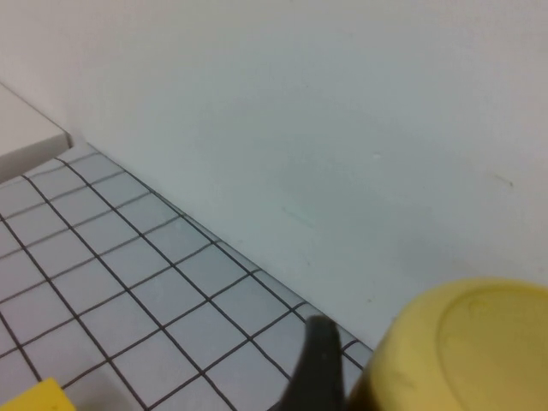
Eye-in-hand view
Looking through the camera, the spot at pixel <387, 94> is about 24.5 centimeters away.
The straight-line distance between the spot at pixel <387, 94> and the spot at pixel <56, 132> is 45.2 centimeters.
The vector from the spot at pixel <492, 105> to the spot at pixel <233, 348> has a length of 22.4 centimeters.
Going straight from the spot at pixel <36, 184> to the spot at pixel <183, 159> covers 16.9 centimeters.
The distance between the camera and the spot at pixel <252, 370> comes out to 33.4 centimeters.
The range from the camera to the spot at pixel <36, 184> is 49.5 centimeters.
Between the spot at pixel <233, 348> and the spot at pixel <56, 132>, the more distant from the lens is the spot at pixel <56, 132>.
